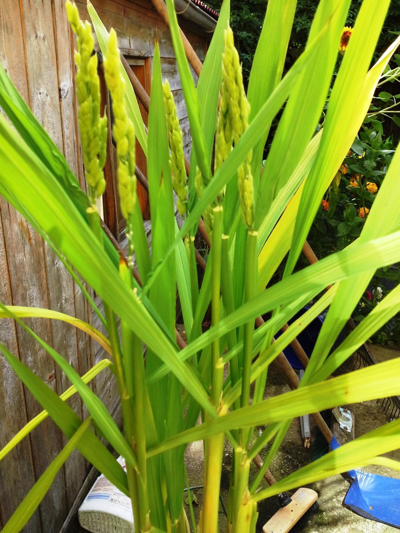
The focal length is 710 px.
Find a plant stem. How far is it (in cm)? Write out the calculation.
Pixel: (119, 376)
Opposite edges: (92, 205), (140, 525)
Span in pixels = sqrt((140 - 92)**2 + (525 - 205)**2) = 324 px
True span ~ 26.3 cm
Distance = focal length * true span / span in pixels = 710 * 26.3 / 324 = 57.6 cm
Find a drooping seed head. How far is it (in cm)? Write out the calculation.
Pixel: (121, 129)
Opposite edges: (110, 31), (128, 218)
Span in pixels = sqrt((128 - 110)**2 + (218 - 31)**2) = 188 px
True span ~ 11.4 cm
Distance = focal length * true span / span in pixels = 710 * 11.4 / 188 = 43.1 cm
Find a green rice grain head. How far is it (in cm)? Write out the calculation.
Pixel: (175, 149)
Opposite edges: (166, 79), (184, 215)
Span in pixels = sqrt((184 - 166)**2 + (215 - 79)**2) = 137 px
True span ~ 10.5 cm
Distance = focal length * true span / span in pixels = 710 * 10.5 / 137 = 54.4 cm
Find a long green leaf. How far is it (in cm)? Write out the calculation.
Pixel: (239, 150)
Opposite edges: (143, 291), (322, 31)
Span in pixels = sqrt((322 - 143)**2 + (291 - 31)**2) = 316 px
True span ~ 21.0 cm
Distance = focal length * true span / span in pixels = 710 * 21.0 / 316 = 47.2 cm
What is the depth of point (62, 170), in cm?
51.0
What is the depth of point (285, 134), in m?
0.540
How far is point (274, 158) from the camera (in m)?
0.532
